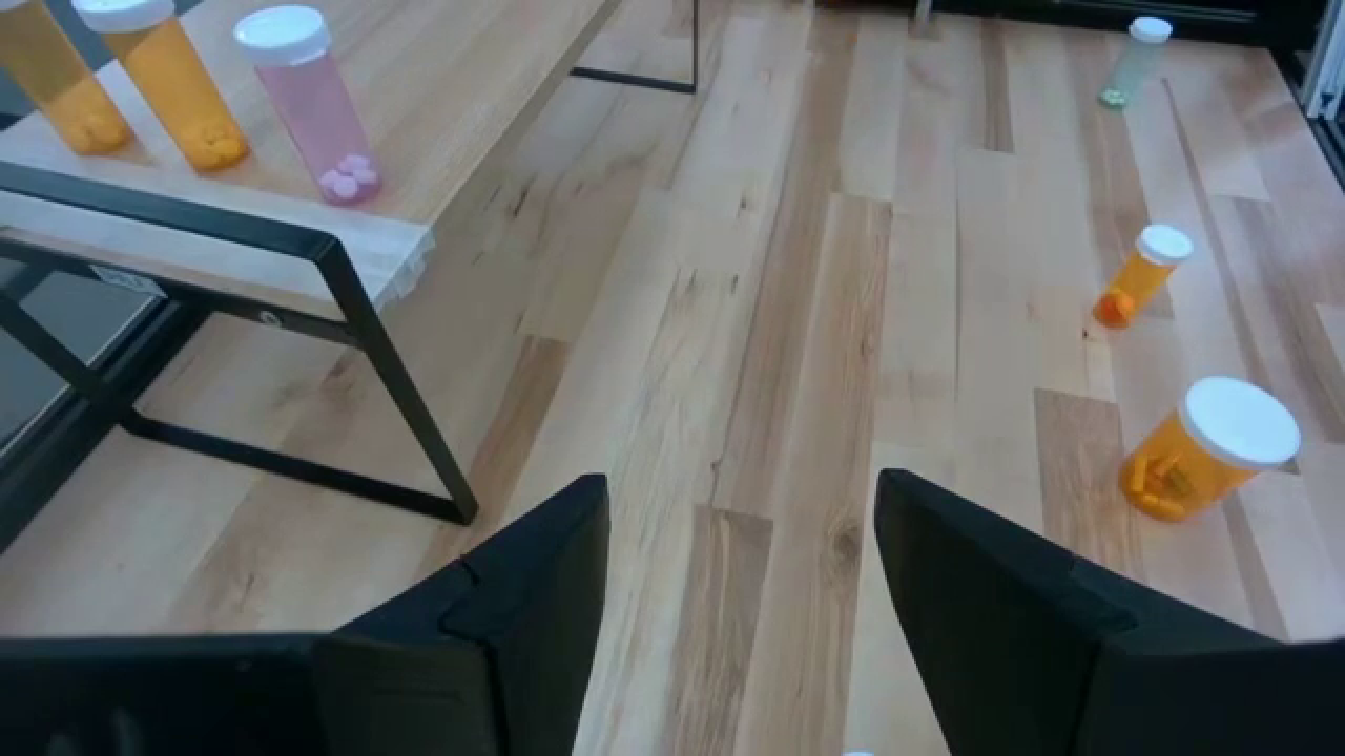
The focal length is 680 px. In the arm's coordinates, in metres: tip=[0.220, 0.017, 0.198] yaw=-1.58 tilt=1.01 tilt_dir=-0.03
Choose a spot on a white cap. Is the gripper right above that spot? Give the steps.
White cap: at (1240, 423)
Where the gripper would land: (691, 751)
Gap right in the picture ≈ 0.241 m
Gap up in the picture ≈ 0.115 m
Picture right, in the arm's axes = (cos(yaw), sin(yaw)) = (cos(-1.58), sin(-1.58)) = (-0.009, -1.000)
Picture up, in the arm's axes = (-sin(yaw), cos(yaw)) = (1.000, -0.009)
Move = gap right · picture right + gap up · picture up = 0.241 · (-0.009, -1.000) + 0.115 · (1.000, -0.009) = (0.113, -0.242) m
Target = tip + move = (0.220, 0.017) + (0.113, -0.242) = (0.333, -0.225) m
Length of the move = √(0.113² + (-0.242)²) = 0.267 m
Lined up (within 0.02 m)? 0.267 ≥ 0.02, so no
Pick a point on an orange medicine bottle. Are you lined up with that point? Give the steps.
Orange medicine bottle: at (1165, 248)
Where the gripper would land: (691, 751)
Gap right in the picture ≈ 0.261 m
Gap up in the picture ≈ 0.232 m
Picture right, in the arm's axes = (cos(yaw), sin(yaw)) = (cos(-1.58), sin(-1.58)) = (-0.009, -1.000)
Picture up, in the arm's axes = (-sin(yaw), cos(yaw)) = (1.000, -0.009)
Move = gap right · picture right + gap up · picture up = 0.261 · (-0.009, -1.000) + 0.232 · (1.000, -0.009) = (0.230, -0.263) m
Target = tip + move = (0.220, 0.017) + (0.230, -0.263) = (0.450, -0.246) m
Length of the move = √(0.230² + (-0.263)²) = 0.349 m
Lined up (within 0.02 m)? 0.349 ≥ 0.02, so no
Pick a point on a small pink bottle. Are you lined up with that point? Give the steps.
Small pink bottle: at (282, 34)
Where the gripper would land: (691, 751)
Gap right in the picture ≈ -0.130 m
Gap up in the picture ≈ 0.160 m
Picture right, in the arm's axes = (cos(yaw), sin(yaw)) = (cos(-1.58), sin(-1.58)) = (-0.009, -1.000)
Picture up, in the arm's axes = (-sin(yaw), cos(yaw)) = (1.000, -0.009)
Move = gap right · picture right + gap up · picture up = -0.130 · (-0.009, -1.000) + 0.160 · (1.000, -0.009) = (0.161, 0.129) m
Target = tip + move = (0.220, 0.017) + (0.161, 0.129) = (0.381, 0.146) m
Length of the move = √(0.161² + 0.129²) = 0.206 m
Lined up (within 0.02 m)? 0.206 ≥ 0.02, so no
